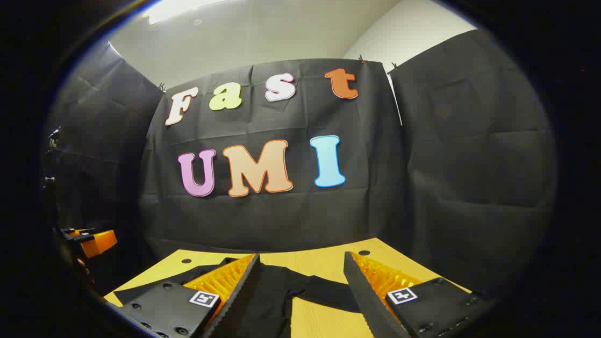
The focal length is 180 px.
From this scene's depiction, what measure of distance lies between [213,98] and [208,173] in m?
0.567

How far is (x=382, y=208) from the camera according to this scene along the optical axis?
0.871 meters

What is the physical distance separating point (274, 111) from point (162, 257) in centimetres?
132.7

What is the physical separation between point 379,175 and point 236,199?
2.585 ft

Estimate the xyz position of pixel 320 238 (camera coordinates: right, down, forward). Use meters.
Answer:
(0.105, 0.405, 0.856)

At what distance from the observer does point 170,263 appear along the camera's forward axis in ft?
1.744

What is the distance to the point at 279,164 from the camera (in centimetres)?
91.8

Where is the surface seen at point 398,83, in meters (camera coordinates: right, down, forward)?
(0.655, -0.684, 0.947)

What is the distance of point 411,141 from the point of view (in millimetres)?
907

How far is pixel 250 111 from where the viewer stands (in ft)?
3.171

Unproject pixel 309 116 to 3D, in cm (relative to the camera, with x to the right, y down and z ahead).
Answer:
(5.0, -33.3, 95.6)

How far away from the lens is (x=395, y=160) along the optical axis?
2.979ft

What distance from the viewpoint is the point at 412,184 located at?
0.896 meters

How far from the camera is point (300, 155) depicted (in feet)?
3.037

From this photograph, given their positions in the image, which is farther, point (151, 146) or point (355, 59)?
point (355, 59)

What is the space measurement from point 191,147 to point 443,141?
4.662 ft

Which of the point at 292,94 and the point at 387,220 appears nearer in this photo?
the point at 387,220

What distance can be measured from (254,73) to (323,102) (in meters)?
0.529

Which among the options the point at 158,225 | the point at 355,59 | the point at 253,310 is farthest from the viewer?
the point at 355,59

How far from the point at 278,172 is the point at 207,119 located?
59.3cm

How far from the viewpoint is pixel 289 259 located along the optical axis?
67.7cm

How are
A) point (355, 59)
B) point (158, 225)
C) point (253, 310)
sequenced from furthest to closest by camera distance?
1. point (355, 59)
2. point (158, 225)
3. point (253, 310)

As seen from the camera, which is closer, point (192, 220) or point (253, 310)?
point (253, 310)
